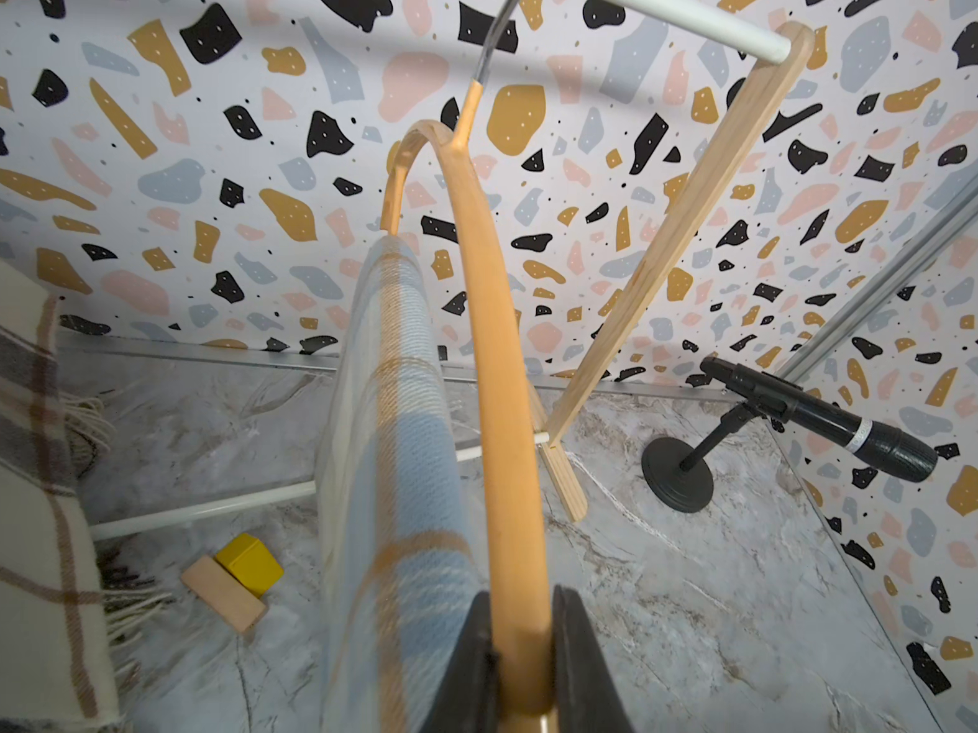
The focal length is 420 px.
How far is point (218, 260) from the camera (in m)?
0.456
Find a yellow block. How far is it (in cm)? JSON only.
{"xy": [245, 555], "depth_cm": 37.2}
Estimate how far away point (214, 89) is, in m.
0.349
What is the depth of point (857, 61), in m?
0.424
